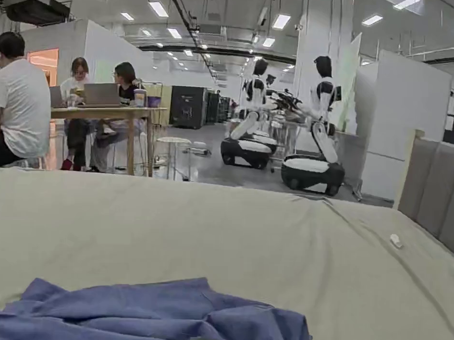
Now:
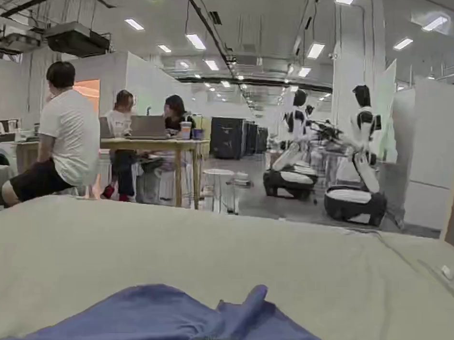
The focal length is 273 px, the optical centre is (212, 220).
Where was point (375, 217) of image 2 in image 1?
[332, 187]
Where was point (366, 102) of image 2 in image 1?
[327, 73]
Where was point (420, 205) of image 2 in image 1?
[378, 176]
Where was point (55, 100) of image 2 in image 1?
[4, 70]
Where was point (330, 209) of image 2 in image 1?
[286, 178]
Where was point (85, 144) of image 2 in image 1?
[34, 114]
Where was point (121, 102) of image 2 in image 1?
[76, 70]
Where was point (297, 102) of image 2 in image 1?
[257, 71]
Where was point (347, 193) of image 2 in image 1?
[304, 162]
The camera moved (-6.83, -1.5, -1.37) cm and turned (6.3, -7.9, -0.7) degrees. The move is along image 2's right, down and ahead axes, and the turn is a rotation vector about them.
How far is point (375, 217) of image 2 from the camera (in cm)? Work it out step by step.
Same point in image 1: (332, 187)
Lens distortion: too large to triangulate
Depth ≈ 263.3 cm
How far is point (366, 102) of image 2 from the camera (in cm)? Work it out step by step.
Same point in image 1: (327, 73)
Lens distortion: too large to triangulate
Depth ≈ 251.7 cm
